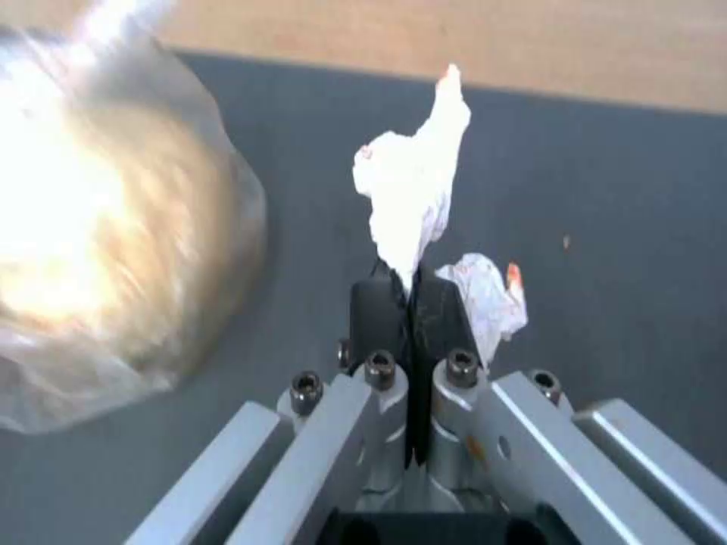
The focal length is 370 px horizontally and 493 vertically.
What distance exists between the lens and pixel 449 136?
124mm

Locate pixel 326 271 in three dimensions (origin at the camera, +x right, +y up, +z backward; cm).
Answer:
(-1.5, 0.0, -14.8)

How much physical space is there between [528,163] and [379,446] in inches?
5.82

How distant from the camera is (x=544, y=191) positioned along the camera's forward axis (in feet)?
0.587

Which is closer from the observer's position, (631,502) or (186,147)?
(631,502)

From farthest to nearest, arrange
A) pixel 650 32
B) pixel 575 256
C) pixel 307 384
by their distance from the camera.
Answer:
pixel 650 32, pixel 575 256, pixel 307 384

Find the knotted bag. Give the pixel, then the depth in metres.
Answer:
[113, 249], 0.101 metres

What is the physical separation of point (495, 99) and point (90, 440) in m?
0.218

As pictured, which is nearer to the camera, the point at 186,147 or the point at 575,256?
the point at 186,147

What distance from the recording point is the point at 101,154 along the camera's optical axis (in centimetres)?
10.1

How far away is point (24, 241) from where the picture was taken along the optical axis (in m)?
0.095

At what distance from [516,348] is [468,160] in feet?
0.255

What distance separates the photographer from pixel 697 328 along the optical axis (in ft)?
0.495

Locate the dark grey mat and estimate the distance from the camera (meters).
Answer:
[606, 226], 0.172 meters

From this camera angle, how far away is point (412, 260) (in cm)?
11.8

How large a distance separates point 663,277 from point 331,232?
0.483 feet

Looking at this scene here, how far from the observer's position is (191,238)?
4.39 inches

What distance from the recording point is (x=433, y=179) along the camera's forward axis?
120mm

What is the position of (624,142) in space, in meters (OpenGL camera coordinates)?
(0.144, 0.054, -0.202)
